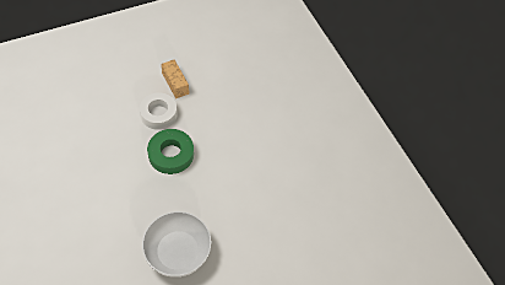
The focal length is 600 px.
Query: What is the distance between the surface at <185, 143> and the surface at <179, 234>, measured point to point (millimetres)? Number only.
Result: 145
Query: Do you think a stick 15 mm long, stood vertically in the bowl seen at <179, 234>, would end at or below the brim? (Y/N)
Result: Y
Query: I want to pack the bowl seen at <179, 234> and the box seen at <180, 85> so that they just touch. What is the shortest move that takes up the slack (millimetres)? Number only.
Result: 220
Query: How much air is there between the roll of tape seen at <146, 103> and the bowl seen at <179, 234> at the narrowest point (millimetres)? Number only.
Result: 163
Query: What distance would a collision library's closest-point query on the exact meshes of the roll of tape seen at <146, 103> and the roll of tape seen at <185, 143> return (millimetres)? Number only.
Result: 14
